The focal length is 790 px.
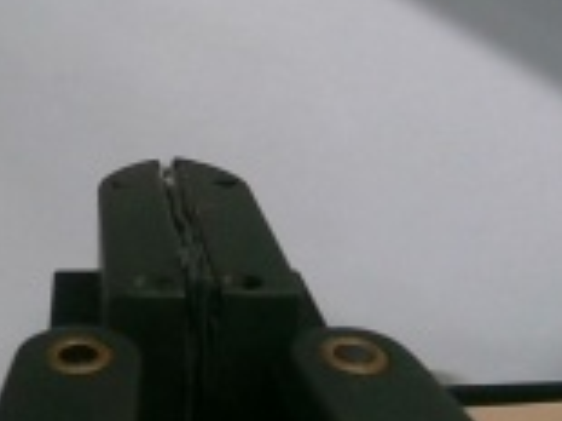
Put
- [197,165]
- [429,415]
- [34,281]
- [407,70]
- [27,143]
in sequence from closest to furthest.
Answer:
[429,415] < [197,165] < [34,281] < [27,143] < [407,70]

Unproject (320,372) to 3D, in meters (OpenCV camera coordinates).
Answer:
(0.003, 0.014, 0.072)

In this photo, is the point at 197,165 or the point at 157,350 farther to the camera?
the point at 197,165

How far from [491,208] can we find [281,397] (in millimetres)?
141

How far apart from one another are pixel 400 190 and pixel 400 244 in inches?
0.64

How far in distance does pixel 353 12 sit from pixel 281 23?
0.075 feet

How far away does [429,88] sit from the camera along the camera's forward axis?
228 mm

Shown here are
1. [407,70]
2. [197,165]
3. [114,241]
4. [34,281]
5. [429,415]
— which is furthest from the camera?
[407,70]

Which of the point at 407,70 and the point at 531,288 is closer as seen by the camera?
the point at 531,288

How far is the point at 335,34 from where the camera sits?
0.233 metres

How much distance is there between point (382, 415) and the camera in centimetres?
6.7

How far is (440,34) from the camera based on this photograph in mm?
242

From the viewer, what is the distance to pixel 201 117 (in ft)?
0.673

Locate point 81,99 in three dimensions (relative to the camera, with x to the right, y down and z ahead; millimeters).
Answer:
(-52, -29, 200)

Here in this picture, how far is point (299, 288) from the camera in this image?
0.269ft

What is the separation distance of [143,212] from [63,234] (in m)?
0.088

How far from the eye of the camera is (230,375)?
0.080m

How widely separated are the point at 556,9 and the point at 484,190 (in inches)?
3.14

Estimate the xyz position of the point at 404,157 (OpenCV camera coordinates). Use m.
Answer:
(0.030, -0.014, 0.211)

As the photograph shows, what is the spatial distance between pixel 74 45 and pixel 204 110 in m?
0.042

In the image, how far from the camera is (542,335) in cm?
18.9

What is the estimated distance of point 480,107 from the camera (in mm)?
227

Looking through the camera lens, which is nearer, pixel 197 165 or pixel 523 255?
pixel 197 165
